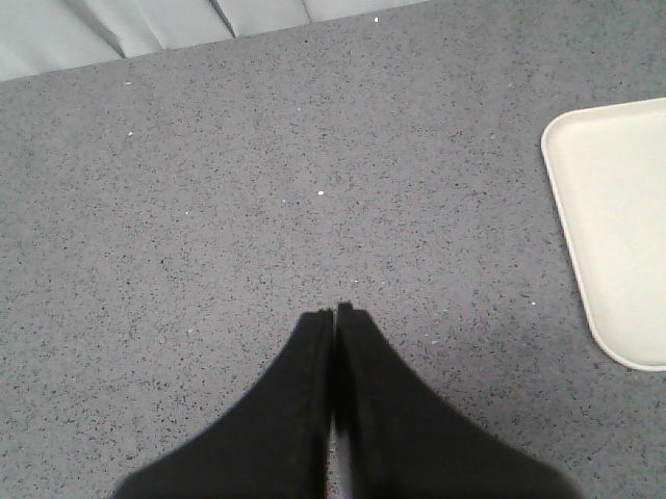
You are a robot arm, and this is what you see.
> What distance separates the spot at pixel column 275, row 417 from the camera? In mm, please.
75 mm
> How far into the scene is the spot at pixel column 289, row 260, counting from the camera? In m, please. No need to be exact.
0.45 m
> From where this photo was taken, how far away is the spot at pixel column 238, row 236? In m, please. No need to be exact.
0.47 m
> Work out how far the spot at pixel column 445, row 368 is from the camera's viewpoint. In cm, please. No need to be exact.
38 cm
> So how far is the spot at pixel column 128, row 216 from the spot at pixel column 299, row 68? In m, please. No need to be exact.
0.24 m
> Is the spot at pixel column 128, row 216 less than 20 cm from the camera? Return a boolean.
false
